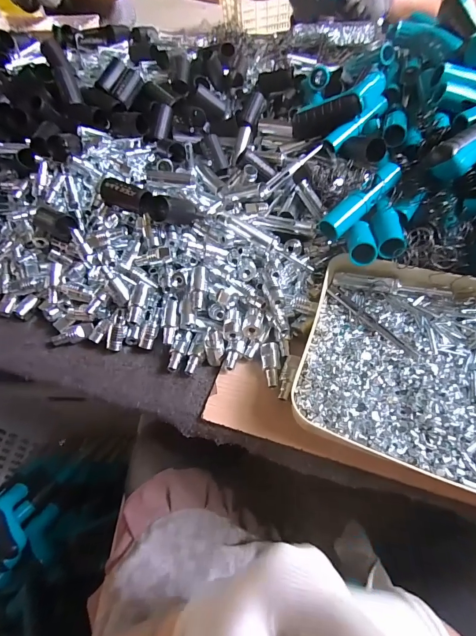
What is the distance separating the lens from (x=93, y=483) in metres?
0.767

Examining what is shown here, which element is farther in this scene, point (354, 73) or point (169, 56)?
point (169, 56)

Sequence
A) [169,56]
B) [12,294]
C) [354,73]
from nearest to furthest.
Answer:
1. [12,294]
2. [354,73]
3. [169,56]

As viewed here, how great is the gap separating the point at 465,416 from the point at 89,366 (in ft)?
1.329

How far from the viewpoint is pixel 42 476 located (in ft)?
2.569

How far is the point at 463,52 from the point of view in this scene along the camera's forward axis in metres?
0.447

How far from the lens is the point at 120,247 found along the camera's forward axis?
45.7 centimetres

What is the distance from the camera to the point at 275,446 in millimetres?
346

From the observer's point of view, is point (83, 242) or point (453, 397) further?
point (83, 242)

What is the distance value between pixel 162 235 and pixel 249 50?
29.72 inches

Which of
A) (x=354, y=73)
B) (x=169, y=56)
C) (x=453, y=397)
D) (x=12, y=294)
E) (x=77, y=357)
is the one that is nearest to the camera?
(x=453, y=397)

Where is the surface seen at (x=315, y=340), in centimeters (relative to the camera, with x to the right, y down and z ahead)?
(8.6, 2.5, 37.0)

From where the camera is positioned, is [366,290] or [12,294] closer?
[366,290]

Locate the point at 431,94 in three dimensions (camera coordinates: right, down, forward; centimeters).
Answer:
(26.6, -30.6, 45.7)

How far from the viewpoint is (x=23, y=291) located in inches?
18.26

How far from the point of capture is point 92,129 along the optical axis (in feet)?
1.856

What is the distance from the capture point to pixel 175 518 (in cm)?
43.7

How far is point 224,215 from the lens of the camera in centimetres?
41.0

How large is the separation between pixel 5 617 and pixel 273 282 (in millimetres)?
758

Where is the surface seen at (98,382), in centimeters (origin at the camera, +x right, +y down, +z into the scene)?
(-16.7, 7.7, 40.1)

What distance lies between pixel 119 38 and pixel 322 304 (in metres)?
0.803

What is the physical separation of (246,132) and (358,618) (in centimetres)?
62.0

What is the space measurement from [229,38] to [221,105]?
41.4cm
